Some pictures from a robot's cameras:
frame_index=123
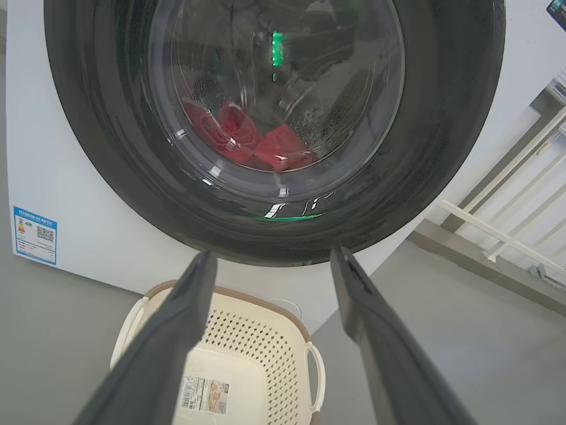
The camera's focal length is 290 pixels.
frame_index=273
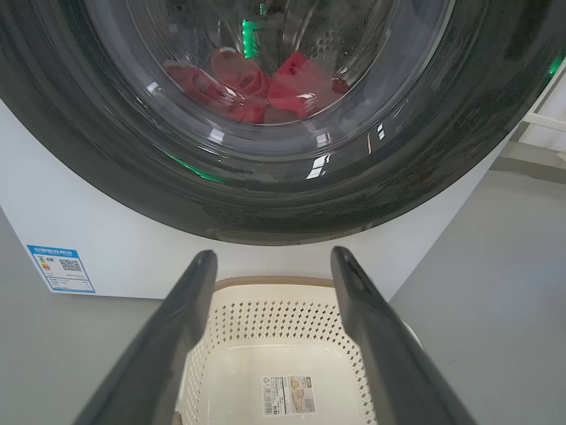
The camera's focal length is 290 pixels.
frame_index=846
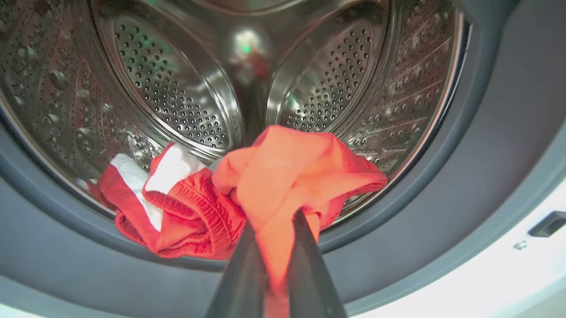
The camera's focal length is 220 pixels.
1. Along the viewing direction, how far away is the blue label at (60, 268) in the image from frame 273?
387 millimeters
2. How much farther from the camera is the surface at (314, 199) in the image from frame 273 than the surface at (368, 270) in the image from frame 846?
129 millimeters
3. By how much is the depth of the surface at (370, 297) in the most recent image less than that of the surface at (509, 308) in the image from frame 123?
1112 millimeters
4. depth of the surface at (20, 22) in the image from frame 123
266 millimeters
